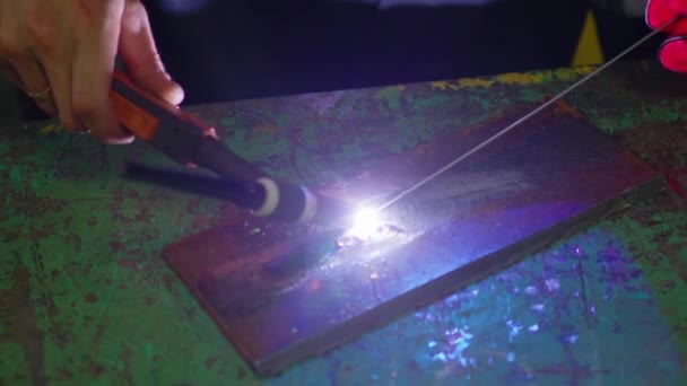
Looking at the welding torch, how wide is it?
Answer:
32mm.
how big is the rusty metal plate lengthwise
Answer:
274mm.
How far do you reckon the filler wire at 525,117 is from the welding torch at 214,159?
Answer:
248mm.
